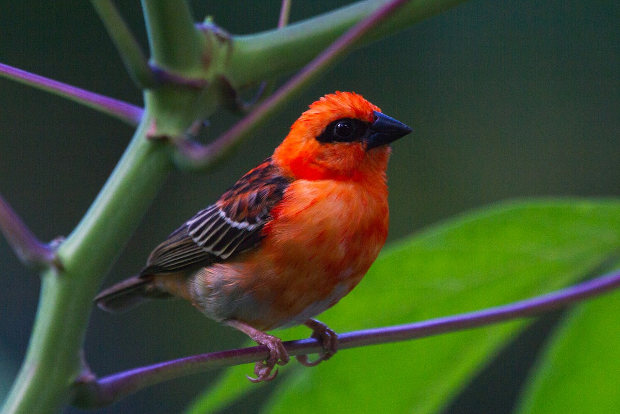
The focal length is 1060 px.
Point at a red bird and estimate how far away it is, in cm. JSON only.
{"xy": [283, 231], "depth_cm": 33.5}
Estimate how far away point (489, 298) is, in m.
0.34
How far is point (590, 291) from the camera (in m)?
0.29
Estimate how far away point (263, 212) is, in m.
0.35
